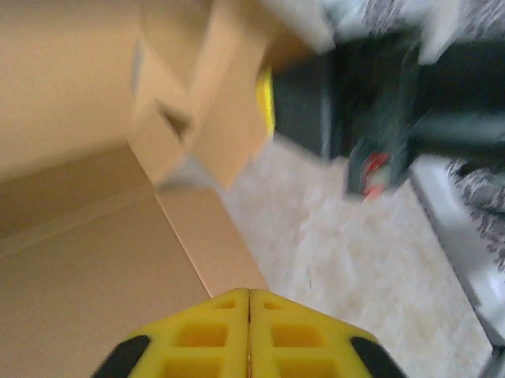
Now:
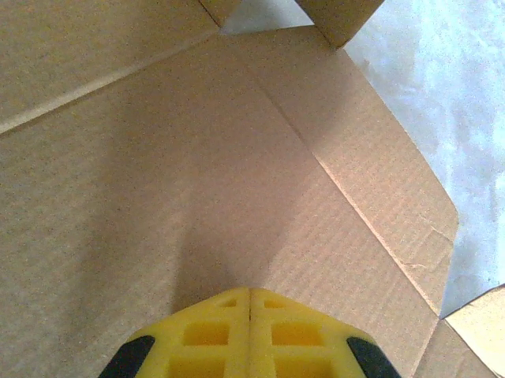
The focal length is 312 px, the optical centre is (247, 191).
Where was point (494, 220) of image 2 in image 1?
[296, 246]
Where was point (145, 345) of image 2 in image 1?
on the gripper
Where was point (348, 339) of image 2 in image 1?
on the gripper
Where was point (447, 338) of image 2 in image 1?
hidden
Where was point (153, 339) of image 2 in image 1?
on the gripper
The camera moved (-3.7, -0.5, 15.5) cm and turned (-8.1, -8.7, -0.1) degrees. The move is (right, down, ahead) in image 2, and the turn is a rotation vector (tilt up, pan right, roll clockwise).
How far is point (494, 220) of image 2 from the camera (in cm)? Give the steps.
Same point in image 1: (296, 246)
Lens distortion: small
With the camera's turn undone = (296, 246) rotated by (8.1, 8.7, 0.1) degrees = (345, 203)
Disparity in x = 345 - 494 = -149 px
Pixels from centre = 345 - 247 = 98 px
Depth = (focal length · move right - pixels from centre · move ahead) / disparity = (312 · (-3.7) - 98 · 15.5) / (-149) = (-1154.4 - 1519) / (-149) = -2673.4 / (-149) = 17.9 cm
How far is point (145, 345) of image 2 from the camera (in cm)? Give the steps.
Same point in image 1: it moves with the camera, so can't triangulate
Depth by eye ≈ 6.1 cm
